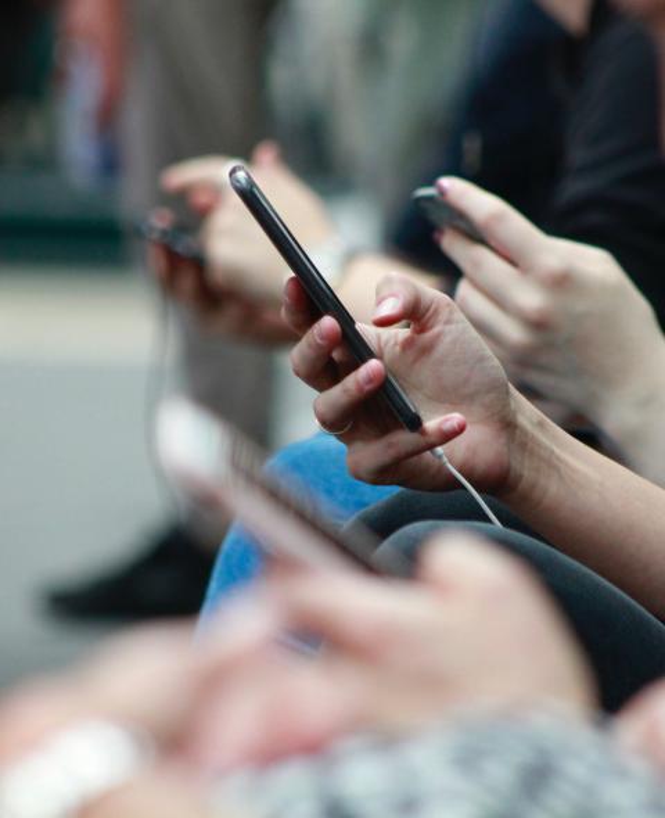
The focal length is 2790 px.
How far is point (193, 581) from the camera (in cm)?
311.3
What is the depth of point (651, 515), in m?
1.628
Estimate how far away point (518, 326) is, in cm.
177.0
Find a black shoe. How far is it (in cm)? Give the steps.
Pixel: (143, 584)
Edge pixels: (53, 612), (214, 560)
Size in the image = √((214 − 53)² + (612 − 560)²) = 169 px
Physical size ≈ 18.8 cm
Depth = focal length × physical size ÷ size in the image = 2790 × 18.8 ÷ 169 = 310.4 cm
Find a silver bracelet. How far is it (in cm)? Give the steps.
Pixel: (333, 258)
Edge pixels: (324, 277), (342, 239)
Size in the image = √((342 − 324)² + (277 − 239)²) = 42 px
Physical size ≈ 3.2 cm
Depth = focal length × physical size ÷ size in the image = 2790 × 3.2 ÷ 42 = 212.6 cm
